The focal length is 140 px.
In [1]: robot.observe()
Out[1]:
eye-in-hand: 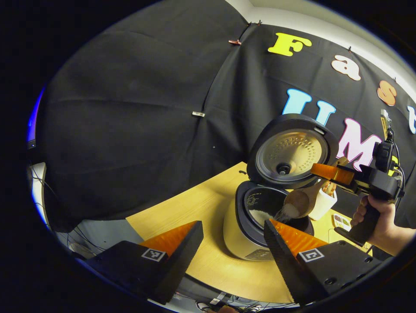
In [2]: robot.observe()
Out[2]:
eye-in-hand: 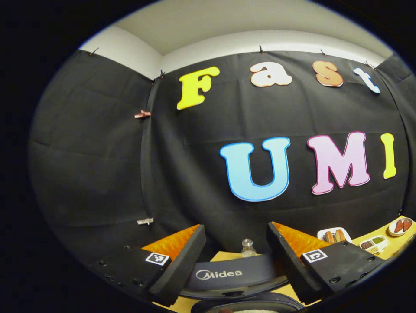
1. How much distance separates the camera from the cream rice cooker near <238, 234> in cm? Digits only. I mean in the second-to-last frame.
23.9
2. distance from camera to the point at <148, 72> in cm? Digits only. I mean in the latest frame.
98.6
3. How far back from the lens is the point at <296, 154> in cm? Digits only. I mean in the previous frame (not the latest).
31.7
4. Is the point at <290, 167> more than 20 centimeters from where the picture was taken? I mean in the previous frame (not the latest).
Yep.
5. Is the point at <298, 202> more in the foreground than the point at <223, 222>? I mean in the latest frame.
Yep.
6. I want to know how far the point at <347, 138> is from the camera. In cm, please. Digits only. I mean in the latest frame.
40.1
